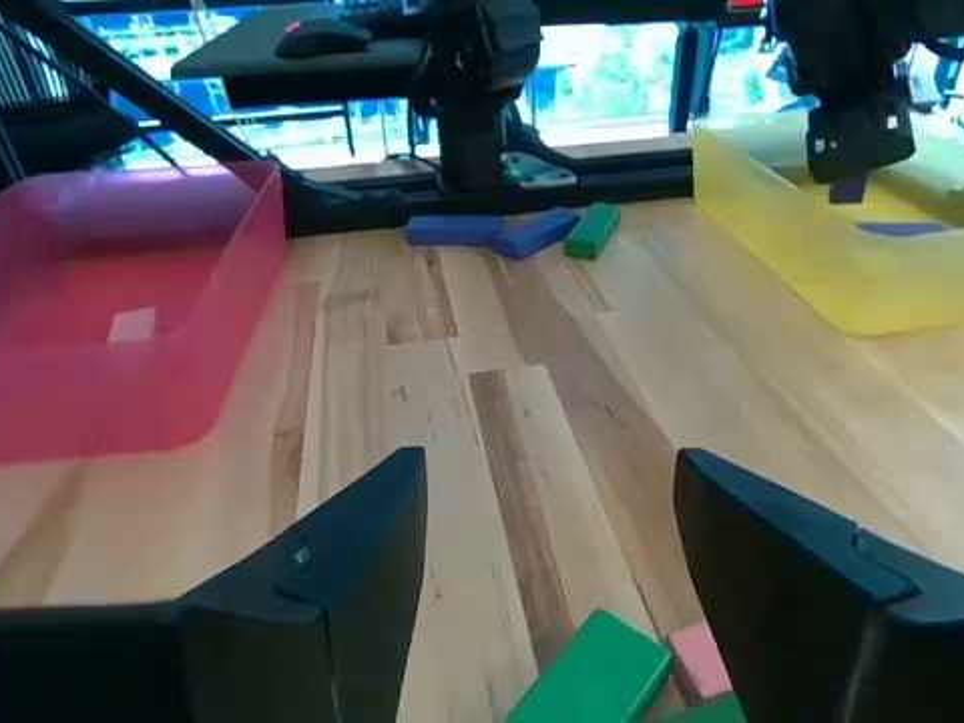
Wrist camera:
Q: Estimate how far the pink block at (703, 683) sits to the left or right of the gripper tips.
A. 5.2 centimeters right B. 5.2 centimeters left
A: A
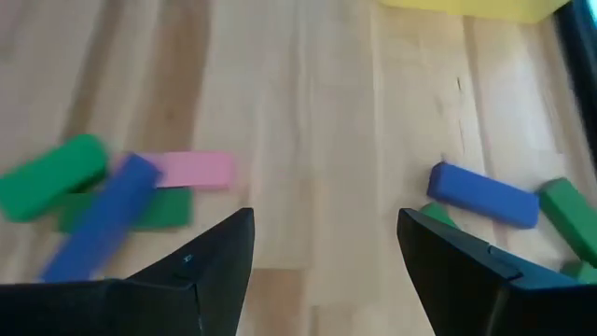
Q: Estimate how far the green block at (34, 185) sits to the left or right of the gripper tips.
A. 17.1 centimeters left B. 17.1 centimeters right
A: A
